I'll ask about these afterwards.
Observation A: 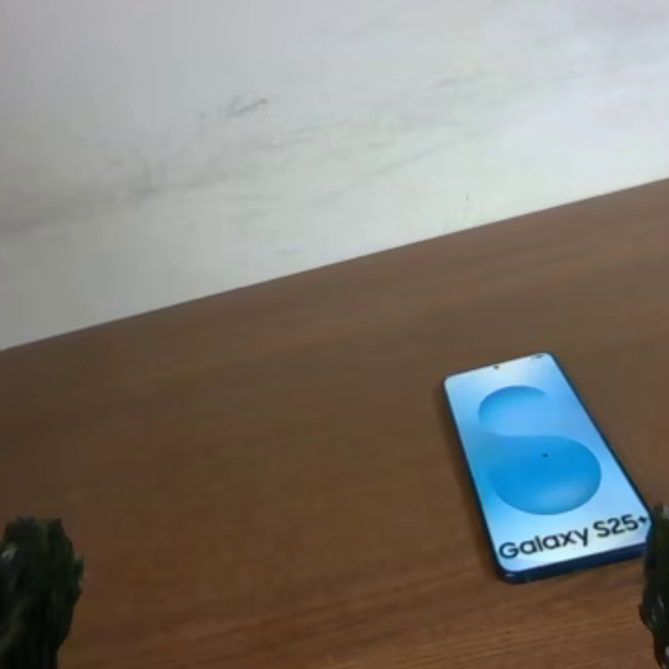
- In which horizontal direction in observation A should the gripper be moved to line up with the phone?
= right
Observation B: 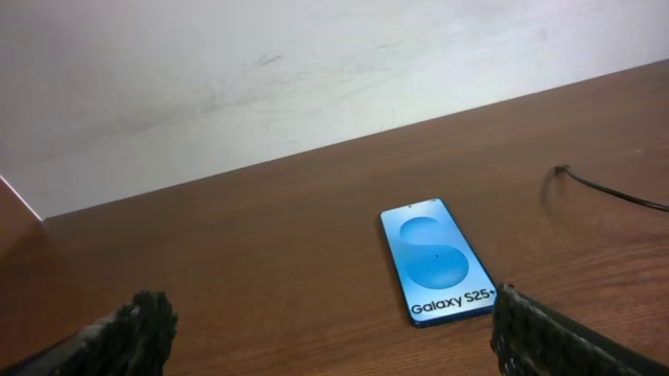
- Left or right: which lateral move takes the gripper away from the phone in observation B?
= left
